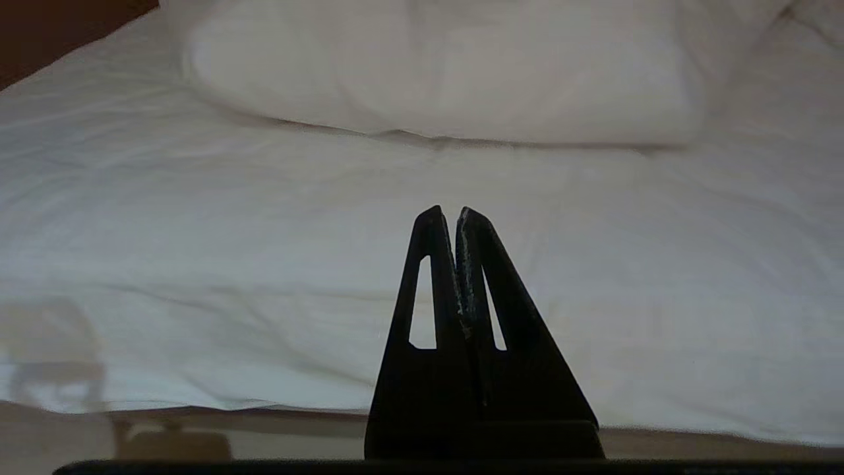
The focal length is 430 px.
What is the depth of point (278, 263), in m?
0.47
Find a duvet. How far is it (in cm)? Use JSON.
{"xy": [448, 79], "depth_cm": 49.6}
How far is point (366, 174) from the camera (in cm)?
55.1
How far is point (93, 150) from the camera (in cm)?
60.3
